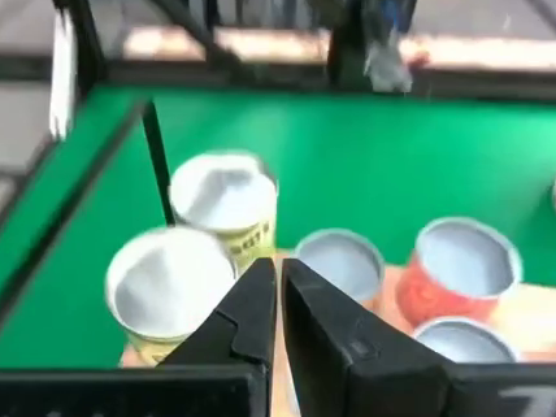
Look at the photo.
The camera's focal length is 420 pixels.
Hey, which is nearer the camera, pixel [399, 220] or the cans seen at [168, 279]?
the cans seen at [168, 279]

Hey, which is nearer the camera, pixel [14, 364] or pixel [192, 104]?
pixel [14, 364]

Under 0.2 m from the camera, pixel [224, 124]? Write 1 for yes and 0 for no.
0

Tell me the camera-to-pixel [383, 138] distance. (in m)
0.525 m

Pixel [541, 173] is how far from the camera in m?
0.487 m

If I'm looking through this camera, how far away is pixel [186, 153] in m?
0.498 m

